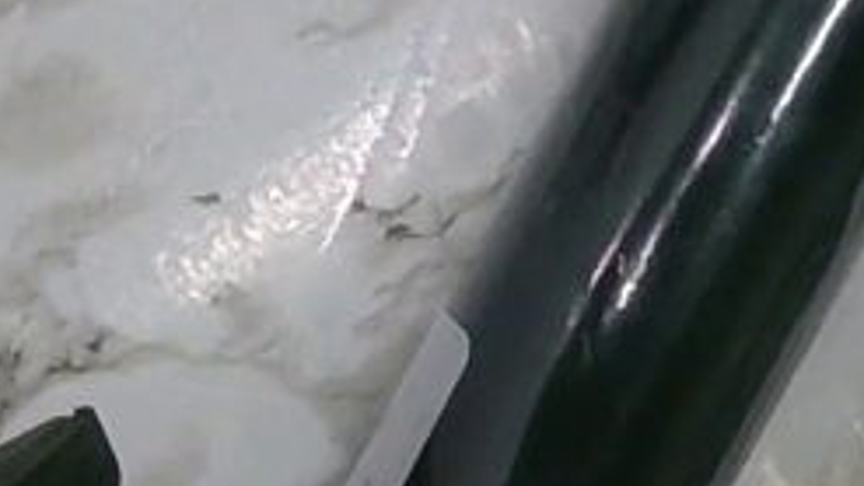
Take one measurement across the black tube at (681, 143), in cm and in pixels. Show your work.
True size: about 5.6 cm
Edge pixels: (582, 88), (854, 239)
Size in the image = sqrt((854 - 582)^2 + (239 - 88)^2) = 311 px
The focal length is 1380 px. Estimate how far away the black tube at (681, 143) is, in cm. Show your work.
Distance from the camera = focal length * true size / size in the image = 1380 * 5.6 / 311 = 24.8 cm
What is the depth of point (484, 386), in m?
0.24
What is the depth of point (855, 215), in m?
0.25
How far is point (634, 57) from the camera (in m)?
0.24
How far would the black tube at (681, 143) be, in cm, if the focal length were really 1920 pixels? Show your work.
Distance from the camera = focal length * true size / size in the image = 1920 * 5.6 / 311 = 34.6 cm
